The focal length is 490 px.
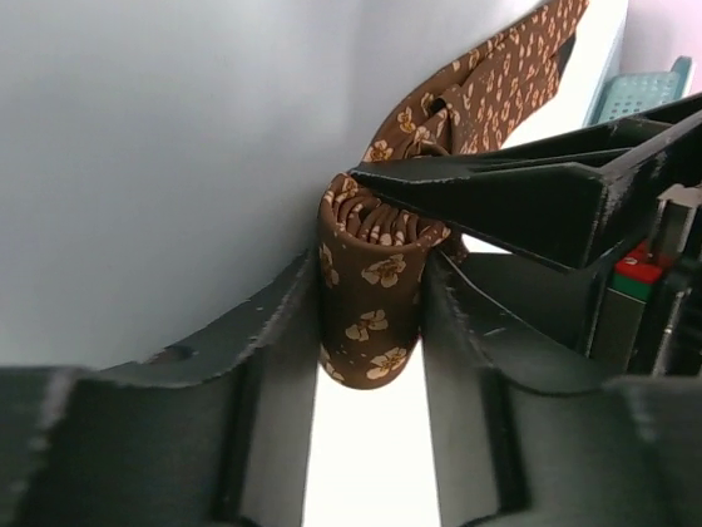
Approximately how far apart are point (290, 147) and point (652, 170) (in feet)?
0.306

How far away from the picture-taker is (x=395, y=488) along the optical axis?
0.862ft

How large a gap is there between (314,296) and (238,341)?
0.157 ft

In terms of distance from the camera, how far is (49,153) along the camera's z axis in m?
0.088

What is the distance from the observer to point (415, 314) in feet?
0.451

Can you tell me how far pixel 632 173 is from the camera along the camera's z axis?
0.104 m

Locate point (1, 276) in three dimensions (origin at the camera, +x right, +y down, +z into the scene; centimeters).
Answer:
(-6.1, 0.2, 8.6)

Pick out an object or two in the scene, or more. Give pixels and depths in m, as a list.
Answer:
- roll (367, 284): 0.128 m

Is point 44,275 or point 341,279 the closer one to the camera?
point 44,275

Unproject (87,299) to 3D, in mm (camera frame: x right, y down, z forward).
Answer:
(-53, 7, 100)

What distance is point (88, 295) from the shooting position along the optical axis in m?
0.100

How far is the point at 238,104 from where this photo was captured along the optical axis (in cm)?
12.2

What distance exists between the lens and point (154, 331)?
11.5cm

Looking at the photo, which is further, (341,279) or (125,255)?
(341,279)

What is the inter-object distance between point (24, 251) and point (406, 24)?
0.472 feet

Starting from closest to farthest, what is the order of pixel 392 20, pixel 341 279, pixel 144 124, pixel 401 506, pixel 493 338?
1. pixel 493 338
2. pixel 144 124
3. pixel 341 279
4. pixel 392 20
5. pixel 401 506

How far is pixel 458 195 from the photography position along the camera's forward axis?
0.119 meters
